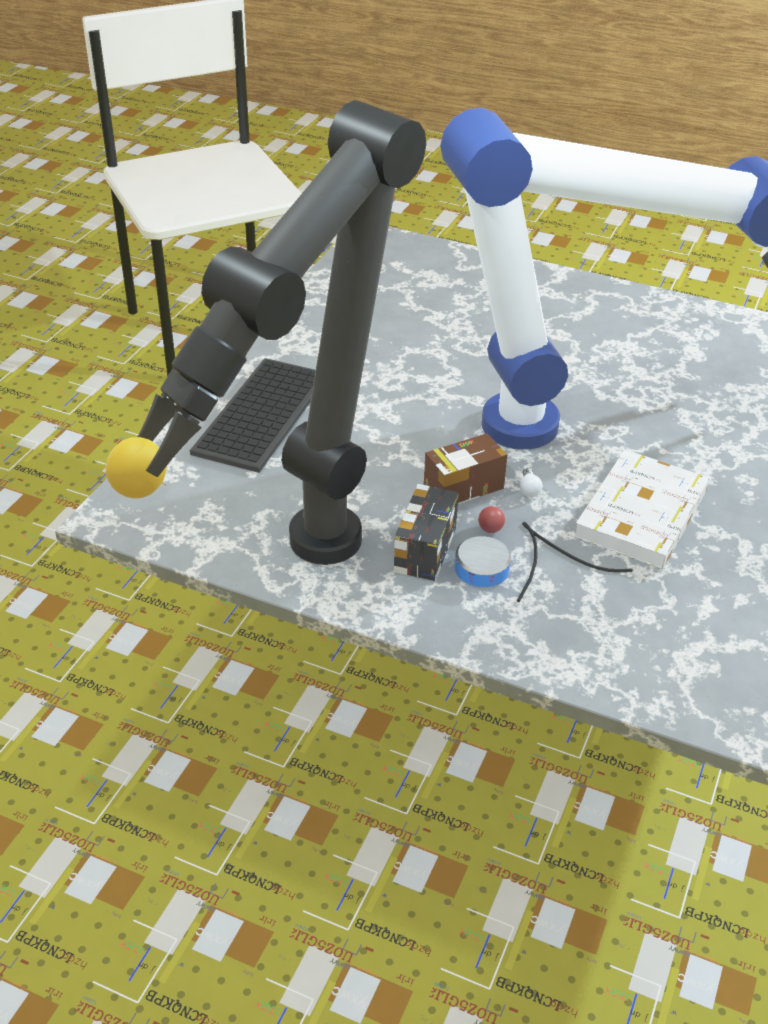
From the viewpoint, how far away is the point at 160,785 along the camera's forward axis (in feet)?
7.490

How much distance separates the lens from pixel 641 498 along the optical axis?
1.933 meters

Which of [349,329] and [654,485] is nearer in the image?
[349,329]

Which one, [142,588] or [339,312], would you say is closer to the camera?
[339,312]

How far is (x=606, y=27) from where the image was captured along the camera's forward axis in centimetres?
409.1

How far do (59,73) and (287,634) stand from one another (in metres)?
3.299

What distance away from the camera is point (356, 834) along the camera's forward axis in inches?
86.97

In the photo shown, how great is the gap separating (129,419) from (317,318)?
95.1 centimetres

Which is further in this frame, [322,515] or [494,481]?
[494,481]

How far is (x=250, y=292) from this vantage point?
1.409 meters

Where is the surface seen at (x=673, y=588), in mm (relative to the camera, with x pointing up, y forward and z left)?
(-116, 1821, -440)

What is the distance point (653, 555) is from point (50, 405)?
190.3cm

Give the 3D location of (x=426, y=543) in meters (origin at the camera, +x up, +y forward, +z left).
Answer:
(-0.047, 1.778, -0.063)

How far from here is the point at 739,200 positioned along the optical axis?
6.145ft

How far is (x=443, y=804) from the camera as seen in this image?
226.2 centimetres

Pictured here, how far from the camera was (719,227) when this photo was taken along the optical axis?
157.73 inches

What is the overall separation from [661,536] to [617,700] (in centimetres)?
32.5
